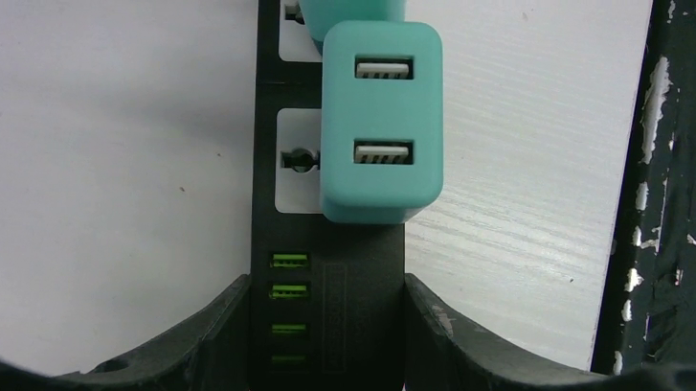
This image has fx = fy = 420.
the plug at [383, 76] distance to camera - 9.0 cm
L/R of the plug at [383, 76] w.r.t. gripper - right
